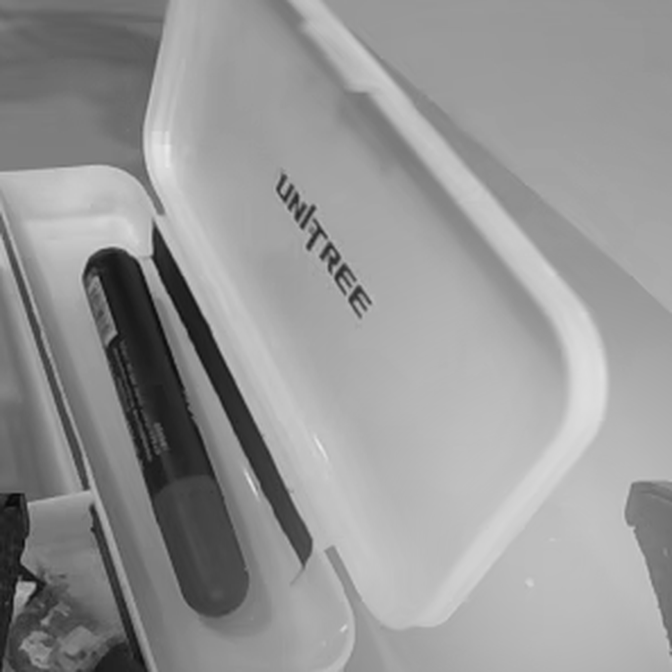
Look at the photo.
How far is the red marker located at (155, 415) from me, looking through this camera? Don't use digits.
Ten inches

